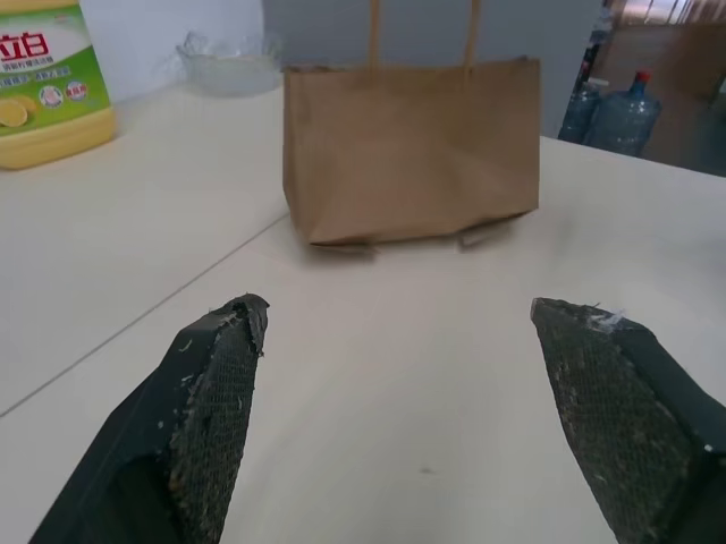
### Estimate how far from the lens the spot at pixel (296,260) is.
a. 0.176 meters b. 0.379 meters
b.

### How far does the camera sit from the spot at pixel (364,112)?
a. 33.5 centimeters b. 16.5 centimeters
a.

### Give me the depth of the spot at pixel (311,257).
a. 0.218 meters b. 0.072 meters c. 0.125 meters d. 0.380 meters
d.

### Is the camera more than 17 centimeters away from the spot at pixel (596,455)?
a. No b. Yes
a.

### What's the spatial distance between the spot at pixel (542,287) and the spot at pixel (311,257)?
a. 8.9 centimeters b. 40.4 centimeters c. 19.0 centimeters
c.

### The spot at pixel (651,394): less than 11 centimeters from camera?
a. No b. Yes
b.

